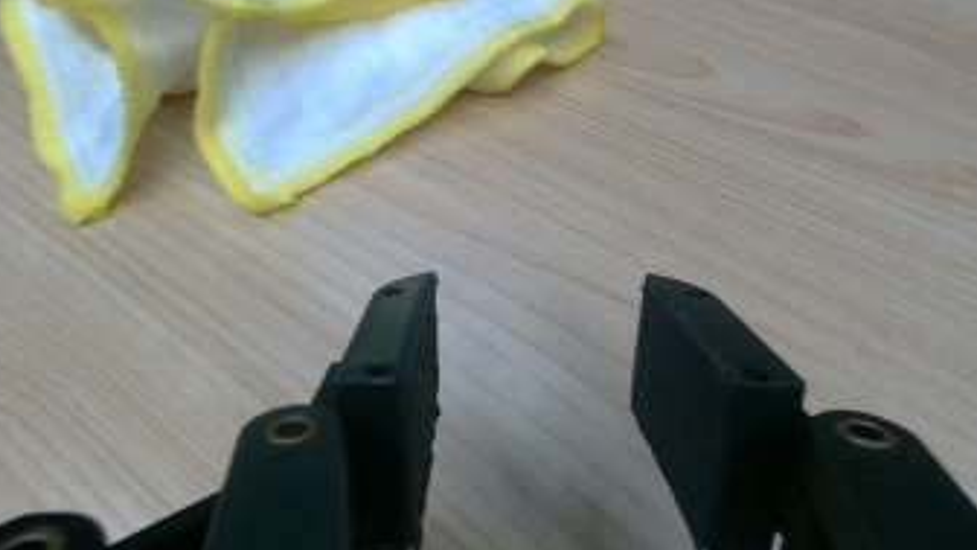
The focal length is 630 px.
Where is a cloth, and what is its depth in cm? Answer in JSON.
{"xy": [324, 45], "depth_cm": 19.2}
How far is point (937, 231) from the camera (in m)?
0.17
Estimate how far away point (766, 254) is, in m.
0.17
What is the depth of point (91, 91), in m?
0.19
